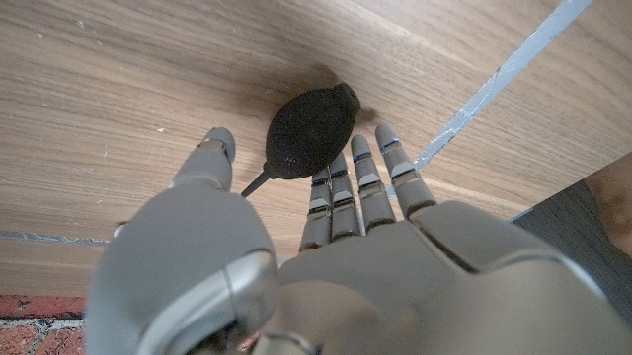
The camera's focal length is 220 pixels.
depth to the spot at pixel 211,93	166 millimetres
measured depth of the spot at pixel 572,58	162 millimetres
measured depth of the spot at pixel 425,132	203 millimetres
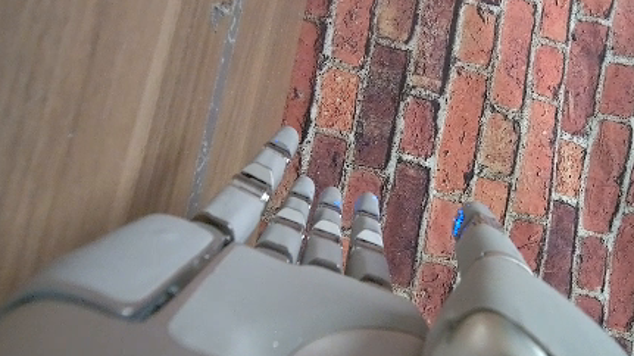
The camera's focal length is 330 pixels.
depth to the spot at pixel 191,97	208 millimetres
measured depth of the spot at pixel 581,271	498 millimetres
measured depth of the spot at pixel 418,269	503 millimetres
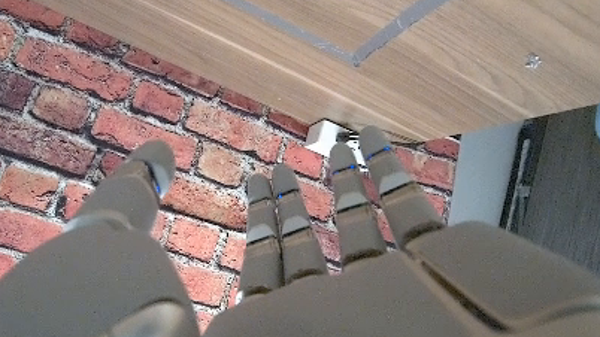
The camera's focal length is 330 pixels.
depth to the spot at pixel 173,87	600 millimetres
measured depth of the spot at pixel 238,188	630 millimetres
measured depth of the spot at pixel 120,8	472 millimetres
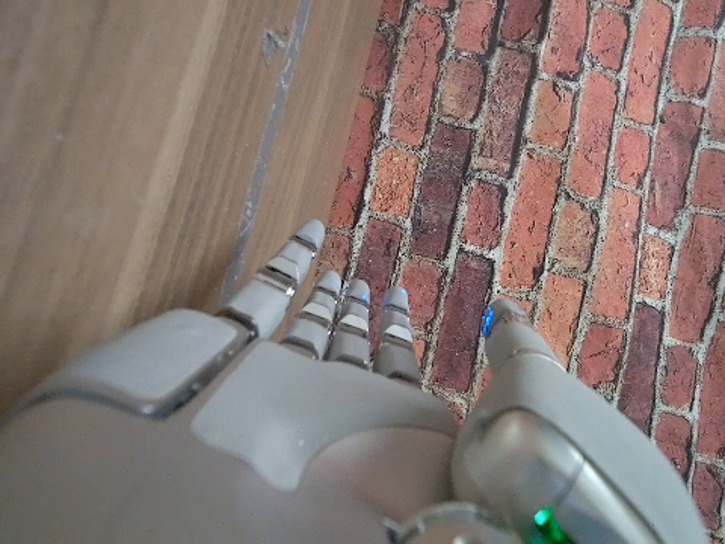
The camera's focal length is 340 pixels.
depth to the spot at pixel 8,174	78 millimetres
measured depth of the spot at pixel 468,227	477 millimetres
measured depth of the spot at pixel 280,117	219 millimetres
